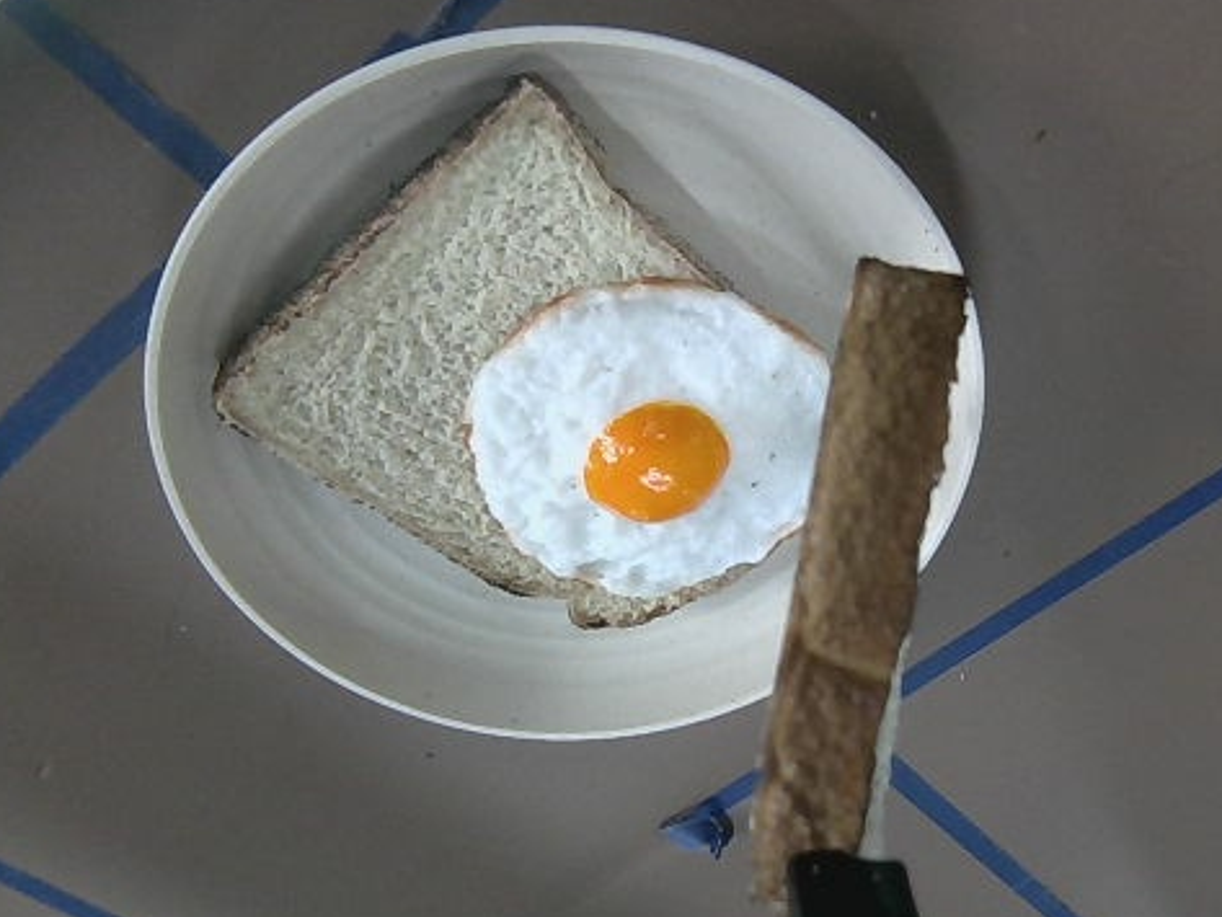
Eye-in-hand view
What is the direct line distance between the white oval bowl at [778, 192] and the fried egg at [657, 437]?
Just about 6.4 cm.
